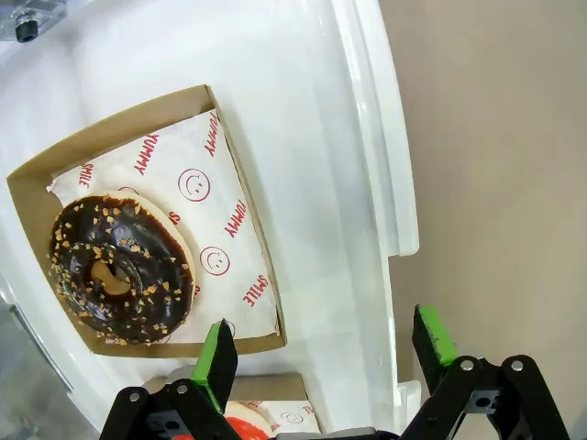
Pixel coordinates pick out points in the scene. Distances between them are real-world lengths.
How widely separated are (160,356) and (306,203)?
0.412ft

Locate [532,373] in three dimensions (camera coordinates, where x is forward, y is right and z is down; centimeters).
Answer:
(7.5, 7.3, 4.5)

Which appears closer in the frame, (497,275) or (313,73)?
(313,73)

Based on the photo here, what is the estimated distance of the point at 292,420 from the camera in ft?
0.748

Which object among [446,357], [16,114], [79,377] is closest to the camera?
[446,357]

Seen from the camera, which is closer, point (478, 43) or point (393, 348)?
point (478, 43)

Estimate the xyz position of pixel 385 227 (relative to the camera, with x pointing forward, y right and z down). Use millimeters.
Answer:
(148, 42, 1)

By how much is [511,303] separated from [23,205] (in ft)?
1.049

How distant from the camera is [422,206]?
168mm

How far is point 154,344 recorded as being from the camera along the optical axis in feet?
0.600

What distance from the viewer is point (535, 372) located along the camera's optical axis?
7.5 cm

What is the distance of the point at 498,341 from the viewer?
0.657ft

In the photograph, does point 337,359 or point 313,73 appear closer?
point 313,73

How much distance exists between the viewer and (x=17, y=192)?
0.149m

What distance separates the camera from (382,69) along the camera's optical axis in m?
0.121

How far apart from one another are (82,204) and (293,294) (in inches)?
4.96

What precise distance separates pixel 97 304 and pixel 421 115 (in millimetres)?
200

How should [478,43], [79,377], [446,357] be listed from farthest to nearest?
1. [79,377]
2. [478,43]
3. [446,357]

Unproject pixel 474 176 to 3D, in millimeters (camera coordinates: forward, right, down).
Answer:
(160, 98, -26)

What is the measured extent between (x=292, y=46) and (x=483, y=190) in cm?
12.5

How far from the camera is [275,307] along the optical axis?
0.184 meters

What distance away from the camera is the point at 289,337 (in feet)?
0.653

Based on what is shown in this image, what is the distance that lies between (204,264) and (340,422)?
0.543 feet
